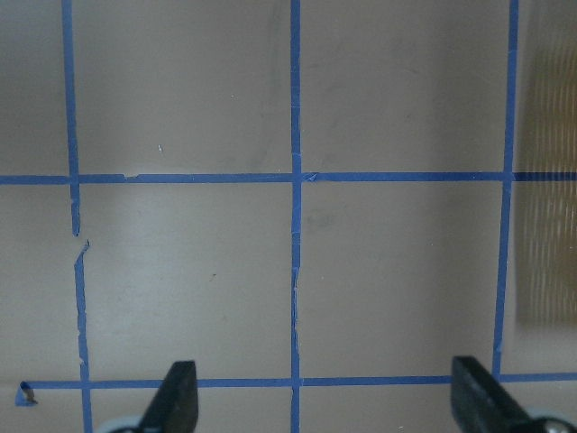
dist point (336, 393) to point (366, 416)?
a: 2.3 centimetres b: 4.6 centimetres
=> b
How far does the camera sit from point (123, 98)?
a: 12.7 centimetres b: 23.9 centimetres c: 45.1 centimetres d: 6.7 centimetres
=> c
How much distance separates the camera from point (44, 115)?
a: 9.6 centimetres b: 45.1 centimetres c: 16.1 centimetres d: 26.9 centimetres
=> b
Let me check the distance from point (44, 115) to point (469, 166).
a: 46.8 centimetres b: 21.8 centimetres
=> a
